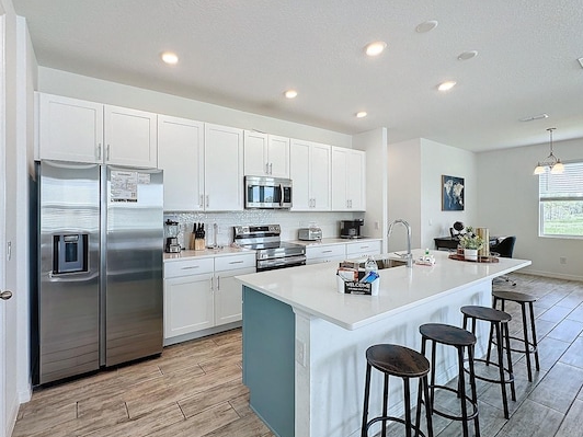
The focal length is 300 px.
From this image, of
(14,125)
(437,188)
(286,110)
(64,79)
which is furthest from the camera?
(437,188)

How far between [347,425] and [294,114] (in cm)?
365

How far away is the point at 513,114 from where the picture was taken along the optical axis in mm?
4446

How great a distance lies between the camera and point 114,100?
122 inches

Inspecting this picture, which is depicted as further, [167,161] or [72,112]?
[167,161]

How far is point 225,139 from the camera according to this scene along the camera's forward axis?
140 inches

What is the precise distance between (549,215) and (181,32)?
772cm

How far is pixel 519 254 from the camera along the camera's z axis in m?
6.98

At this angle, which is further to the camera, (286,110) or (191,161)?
(286,110)

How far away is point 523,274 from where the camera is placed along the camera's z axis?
678 centimetres

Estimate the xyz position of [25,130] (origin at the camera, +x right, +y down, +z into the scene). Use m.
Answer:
(-1.93, -0.64, 2.01)

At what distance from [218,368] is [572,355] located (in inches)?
131

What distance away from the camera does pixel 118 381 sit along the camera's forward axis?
7.81ft

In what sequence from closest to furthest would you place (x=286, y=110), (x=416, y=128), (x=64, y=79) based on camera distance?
(x=64, y=79)
(x=286, y=110)
(x=416, y=128)

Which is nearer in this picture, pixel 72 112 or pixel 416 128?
pixel 72 112

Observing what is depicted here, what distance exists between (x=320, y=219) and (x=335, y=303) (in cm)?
348

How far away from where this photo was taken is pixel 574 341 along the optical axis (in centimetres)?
342

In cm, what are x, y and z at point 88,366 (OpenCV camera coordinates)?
(-168, 121, 239)

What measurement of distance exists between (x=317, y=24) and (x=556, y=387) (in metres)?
3.34

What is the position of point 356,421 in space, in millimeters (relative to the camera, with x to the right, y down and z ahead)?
(375, 1194, 1844)

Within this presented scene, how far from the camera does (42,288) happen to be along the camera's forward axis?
7.07ft

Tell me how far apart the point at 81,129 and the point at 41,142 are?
1.09 feet

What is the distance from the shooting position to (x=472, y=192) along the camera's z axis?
24.6 ft
